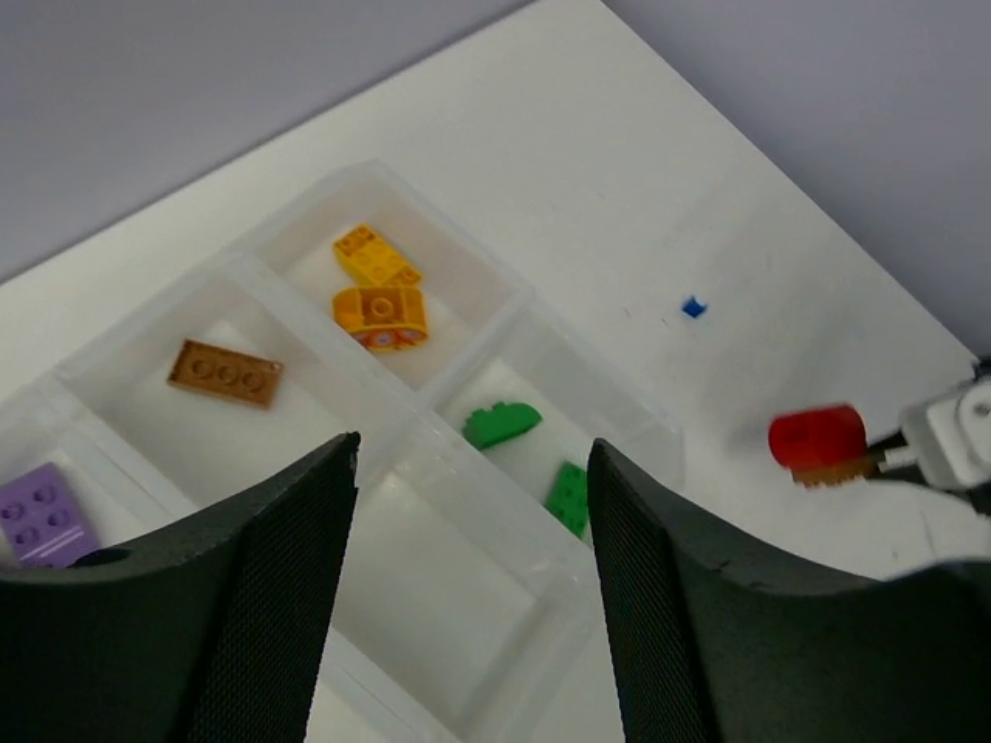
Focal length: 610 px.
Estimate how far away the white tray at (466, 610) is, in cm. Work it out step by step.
True span ≈ 33.7 cm
Edge pixels: (160, 295), (582, 648)
Span in the image = √((582 - 160)² + (648 - 295)²) = 550 px
Distance from the camera = focal length × true span / span in the image = 610 × 33.7 / 550 = 37.4 cm
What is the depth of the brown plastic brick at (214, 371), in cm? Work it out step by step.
True span ≈ 6.4 cm
Edge pixels: (175, 361), (275, 387)
Span in the image = √((275 - 175)² + (387 - 361)²) = 103 px
Distance from the camera = focal length × true span / span in the image = 610 × 6.4 / 103 = 37.9 cm
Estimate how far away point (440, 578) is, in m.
0.397
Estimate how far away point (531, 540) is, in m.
0.344
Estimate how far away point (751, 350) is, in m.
0.546
